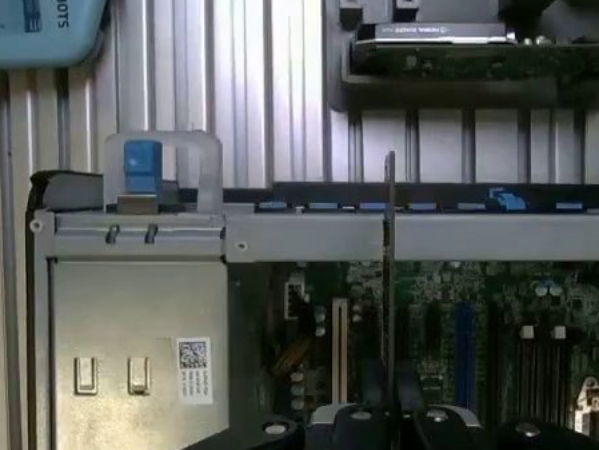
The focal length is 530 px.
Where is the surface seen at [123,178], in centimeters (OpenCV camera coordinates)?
(-7.1, -1.9, 21.9)

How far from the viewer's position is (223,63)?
0.363 meters

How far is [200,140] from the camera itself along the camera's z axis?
22.9 cm

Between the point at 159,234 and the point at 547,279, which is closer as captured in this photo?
the point at 159,234

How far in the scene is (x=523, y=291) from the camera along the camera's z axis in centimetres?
33.9

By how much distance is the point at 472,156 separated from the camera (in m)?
0.358

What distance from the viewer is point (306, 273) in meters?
0.349

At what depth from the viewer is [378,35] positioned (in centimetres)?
28.0

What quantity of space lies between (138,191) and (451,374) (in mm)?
242

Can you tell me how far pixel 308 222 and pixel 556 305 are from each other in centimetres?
22.9

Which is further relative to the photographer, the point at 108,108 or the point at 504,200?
the point at 108,108

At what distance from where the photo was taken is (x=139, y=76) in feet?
1.202

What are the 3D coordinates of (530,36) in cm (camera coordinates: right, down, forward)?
(15.8, -12.9, 34.3)

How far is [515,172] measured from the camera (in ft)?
1.168

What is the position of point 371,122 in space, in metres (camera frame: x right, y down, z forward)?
(0.050, -0.071, 0.361)

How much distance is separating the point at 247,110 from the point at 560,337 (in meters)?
0.255

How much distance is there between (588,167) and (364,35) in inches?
7.59

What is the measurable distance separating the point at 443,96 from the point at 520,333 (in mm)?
165

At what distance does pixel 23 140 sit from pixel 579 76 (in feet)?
1.221

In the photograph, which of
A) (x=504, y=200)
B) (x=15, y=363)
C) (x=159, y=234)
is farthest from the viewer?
(x=15, y=363)

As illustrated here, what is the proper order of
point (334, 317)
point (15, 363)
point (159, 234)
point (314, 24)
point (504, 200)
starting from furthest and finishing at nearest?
point (15, 363) > point (314, 24) > point (334, 317) > point (504, 200) > point (159, 234)

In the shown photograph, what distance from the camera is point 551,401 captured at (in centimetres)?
33.8

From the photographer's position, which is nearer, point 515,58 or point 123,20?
point 515,58
